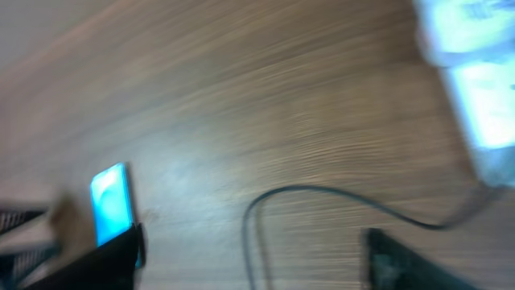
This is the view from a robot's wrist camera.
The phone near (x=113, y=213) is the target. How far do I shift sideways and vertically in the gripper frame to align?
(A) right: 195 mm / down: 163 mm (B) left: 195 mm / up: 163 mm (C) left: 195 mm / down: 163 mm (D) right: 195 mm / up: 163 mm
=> C
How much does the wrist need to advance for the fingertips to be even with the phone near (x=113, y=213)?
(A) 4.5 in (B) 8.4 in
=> B
